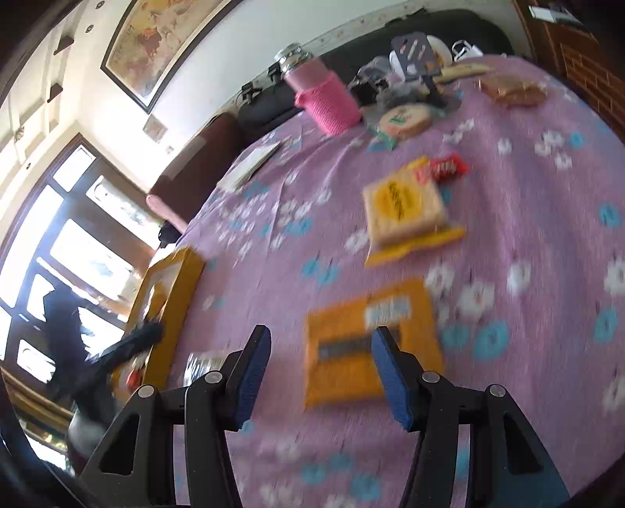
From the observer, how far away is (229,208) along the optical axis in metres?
0.44

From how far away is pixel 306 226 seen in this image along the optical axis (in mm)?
280

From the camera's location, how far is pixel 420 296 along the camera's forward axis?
14.2 centimetres

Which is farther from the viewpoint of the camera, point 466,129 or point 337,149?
point 337,149

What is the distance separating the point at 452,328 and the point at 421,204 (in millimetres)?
99

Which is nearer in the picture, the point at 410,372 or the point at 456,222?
the point at 410,372

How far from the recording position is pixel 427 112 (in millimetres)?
247

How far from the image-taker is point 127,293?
2450 mm

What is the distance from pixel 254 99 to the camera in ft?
4.42

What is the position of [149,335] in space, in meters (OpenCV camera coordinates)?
(-0.159, 0.062, 0.178)

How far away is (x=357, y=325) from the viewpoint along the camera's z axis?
0.496 feet

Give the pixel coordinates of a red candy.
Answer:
[445, 168]

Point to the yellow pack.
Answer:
(402, 207)

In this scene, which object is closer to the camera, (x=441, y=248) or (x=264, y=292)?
(x=441, y=248)

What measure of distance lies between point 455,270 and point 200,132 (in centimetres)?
193.4

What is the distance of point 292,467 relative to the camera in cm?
13.4

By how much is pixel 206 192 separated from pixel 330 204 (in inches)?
58.44

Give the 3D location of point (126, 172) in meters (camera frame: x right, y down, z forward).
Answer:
(-2.721, -1.368, 2.378)

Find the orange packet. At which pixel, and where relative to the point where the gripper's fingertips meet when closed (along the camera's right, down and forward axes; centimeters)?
(344, 324), offset (1.6, 0.1, 2.7)

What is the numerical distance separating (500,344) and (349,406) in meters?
0.11
